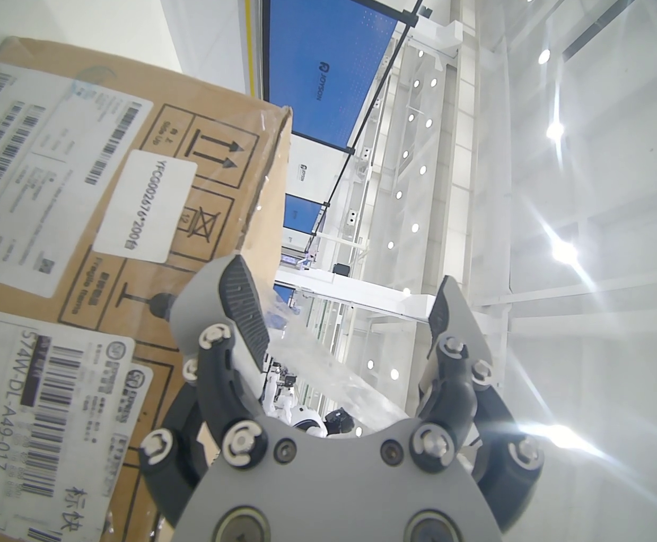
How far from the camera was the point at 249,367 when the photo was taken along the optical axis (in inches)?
3.57

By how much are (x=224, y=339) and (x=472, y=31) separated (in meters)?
8.726

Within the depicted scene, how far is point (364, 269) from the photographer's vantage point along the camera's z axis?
691.5 centimetres

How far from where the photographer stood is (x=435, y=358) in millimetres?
85

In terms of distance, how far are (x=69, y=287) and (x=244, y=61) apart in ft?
8.463

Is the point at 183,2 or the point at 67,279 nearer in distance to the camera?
the point at 67,279

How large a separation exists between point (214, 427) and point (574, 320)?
4827 millimetres

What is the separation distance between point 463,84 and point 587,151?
3367 millimetres

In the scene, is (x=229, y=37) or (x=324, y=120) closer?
(x=229, y=37)

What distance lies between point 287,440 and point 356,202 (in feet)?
23.250

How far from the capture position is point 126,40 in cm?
19.6

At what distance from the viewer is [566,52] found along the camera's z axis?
3.668 m

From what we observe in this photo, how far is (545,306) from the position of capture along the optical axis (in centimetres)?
375.1

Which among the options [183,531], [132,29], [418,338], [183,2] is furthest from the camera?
[418,338]

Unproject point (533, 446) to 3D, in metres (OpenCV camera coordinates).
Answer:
(0.055, 0.048, 0.062)

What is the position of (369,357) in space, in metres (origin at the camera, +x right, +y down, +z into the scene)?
(1.122, 2.369, 6.857)

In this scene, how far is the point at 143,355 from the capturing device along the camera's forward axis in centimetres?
9.5

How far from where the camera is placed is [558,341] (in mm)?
3439

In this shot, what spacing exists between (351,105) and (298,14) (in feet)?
2.720

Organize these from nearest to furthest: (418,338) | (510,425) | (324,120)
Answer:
1. (510,425)
2. (324,120)
3. (418,338)

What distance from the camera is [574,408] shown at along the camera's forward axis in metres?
3.072

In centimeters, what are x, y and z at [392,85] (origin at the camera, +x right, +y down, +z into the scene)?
(182.8, -534.8, 709.0)
